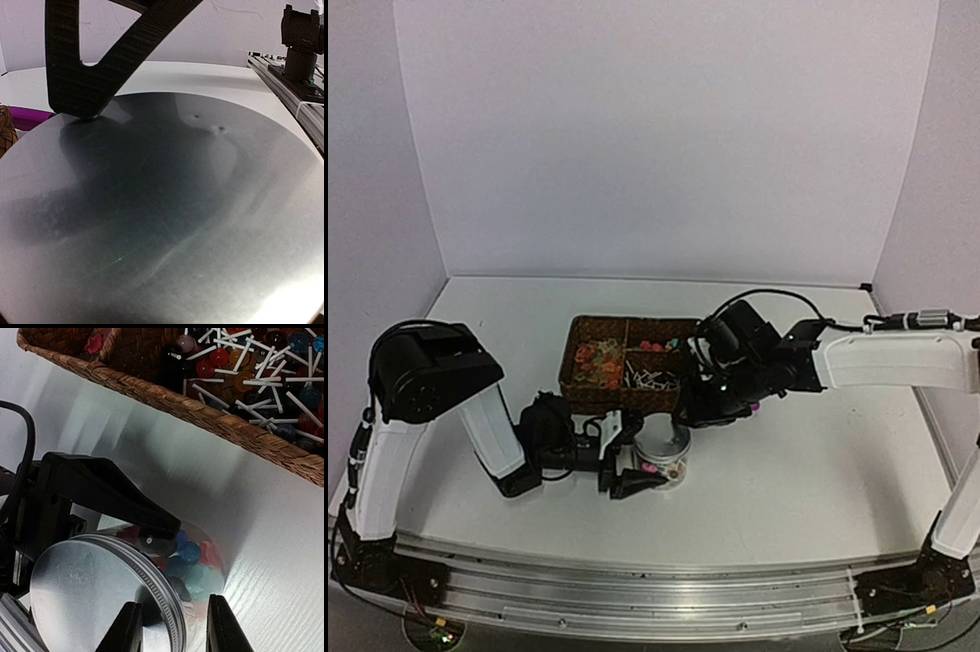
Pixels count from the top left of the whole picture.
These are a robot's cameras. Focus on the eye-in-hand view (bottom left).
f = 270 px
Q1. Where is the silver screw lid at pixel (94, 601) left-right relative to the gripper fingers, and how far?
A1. left: 3.2 centimeters

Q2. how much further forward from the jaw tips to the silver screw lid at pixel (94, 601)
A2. 0.9 centimeters

